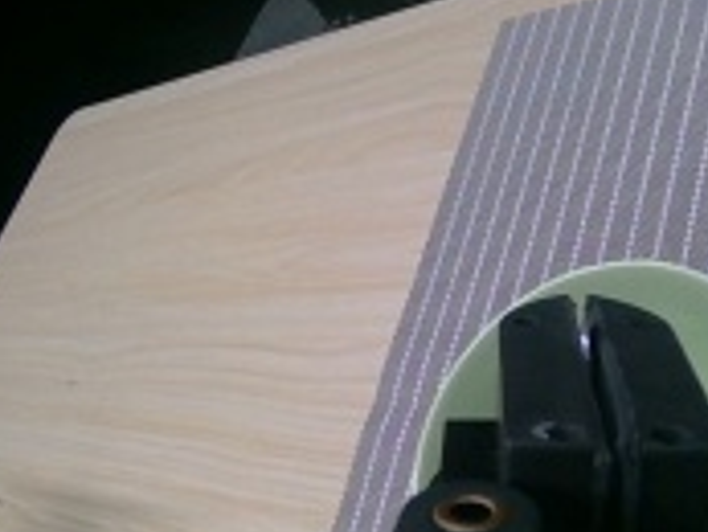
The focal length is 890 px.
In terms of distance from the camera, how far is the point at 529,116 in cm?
43.9

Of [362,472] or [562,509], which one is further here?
[362,472]

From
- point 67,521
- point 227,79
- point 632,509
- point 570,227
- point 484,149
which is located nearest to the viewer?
point 632,509

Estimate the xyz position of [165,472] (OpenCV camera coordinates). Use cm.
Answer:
(-9.8, 11.1, 49.1)

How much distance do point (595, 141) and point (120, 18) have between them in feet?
4.296

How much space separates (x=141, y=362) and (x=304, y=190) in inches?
5.74

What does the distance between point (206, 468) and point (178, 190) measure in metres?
0.239

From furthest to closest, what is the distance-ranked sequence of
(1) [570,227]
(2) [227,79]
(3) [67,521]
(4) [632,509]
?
1. (2) [227,79]
2. (3) [67,521]
3. (1) [570,227]
4. (4) [632,509]

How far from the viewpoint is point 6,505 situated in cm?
58.5

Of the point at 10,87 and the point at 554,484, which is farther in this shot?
the point at 10,87

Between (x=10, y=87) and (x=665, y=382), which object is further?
(x=10, y=87)

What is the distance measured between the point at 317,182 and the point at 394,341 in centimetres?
14.5

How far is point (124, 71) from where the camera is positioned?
155.9 cm

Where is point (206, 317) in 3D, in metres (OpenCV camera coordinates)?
(-0.084, 0.031, 0.541)

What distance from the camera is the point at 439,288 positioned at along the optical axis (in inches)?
16.56

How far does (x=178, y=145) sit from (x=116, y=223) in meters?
0.072

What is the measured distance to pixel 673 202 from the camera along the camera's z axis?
1.158 ft

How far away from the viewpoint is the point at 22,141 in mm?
1419

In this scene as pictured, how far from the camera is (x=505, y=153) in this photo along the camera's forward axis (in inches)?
17.22

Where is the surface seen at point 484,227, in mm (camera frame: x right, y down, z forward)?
(63, -18, 422)

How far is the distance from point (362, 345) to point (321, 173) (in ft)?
0.454

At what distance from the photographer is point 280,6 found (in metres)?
1.976

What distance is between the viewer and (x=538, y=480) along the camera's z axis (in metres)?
0.076
